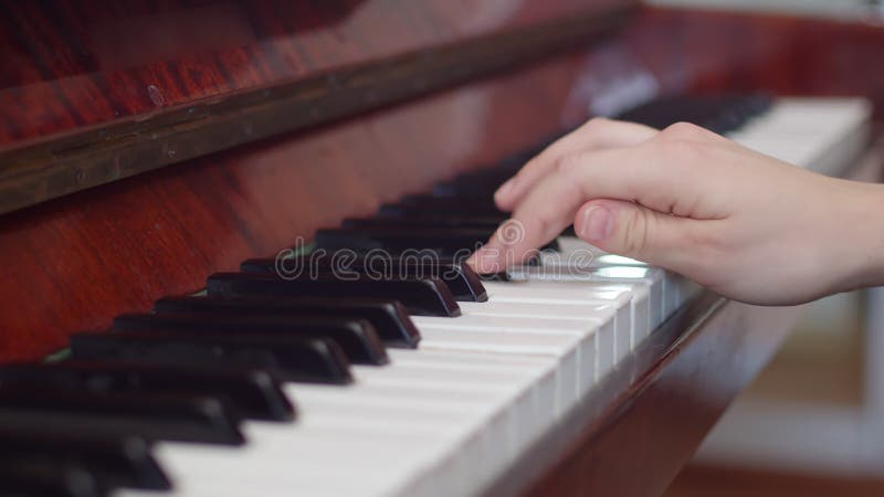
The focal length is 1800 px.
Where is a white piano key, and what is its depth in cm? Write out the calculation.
Location: (534, 327)
Endpoints: (414, 316), (604, 351)
Size in the image = sqrt((604 - 414)^2 + (351 - 316)^2) = 193 px
True size ≈ 5.3 cm
Depth = focal length * true size / size in the image = 1800 * 5.3 / 193 = 49.4 cm
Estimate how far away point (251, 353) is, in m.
0.451
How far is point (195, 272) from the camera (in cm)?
54.1
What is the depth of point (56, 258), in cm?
49.2
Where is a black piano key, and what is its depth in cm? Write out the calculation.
Location: (221, 353)
Endpoints: (71, 340), (347, 362)
Size in the image = sqrt((347 - 71)^2 + (362 - 340)^2) = 277 px
True size ≈ 7.0 cm
Depth = focal length * true size / size in the image = 1800 * 7.0 / 277 = 45.5 cm
